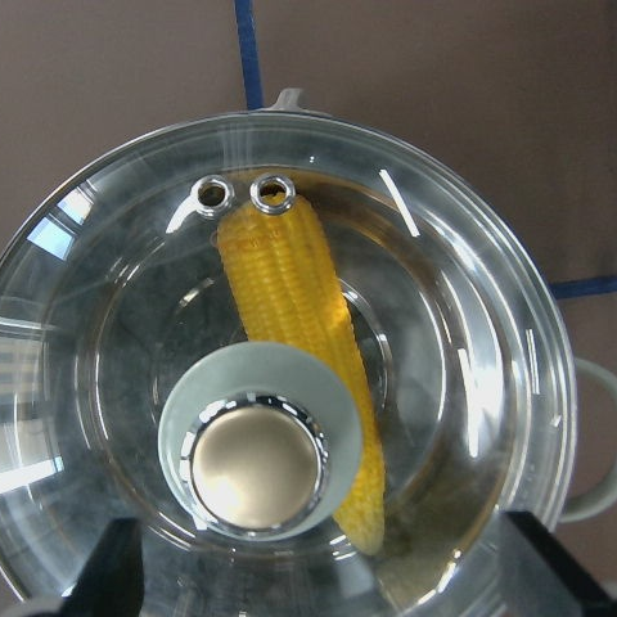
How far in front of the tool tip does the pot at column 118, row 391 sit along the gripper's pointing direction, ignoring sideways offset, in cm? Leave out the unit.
14.8
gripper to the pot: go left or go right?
left
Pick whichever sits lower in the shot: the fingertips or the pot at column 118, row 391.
the fingertips
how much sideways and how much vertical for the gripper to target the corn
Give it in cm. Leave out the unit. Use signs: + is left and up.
(0.9, 6.8)
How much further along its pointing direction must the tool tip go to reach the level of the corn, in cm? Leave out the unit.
12.2
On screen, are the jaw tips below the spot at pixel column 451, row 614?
no
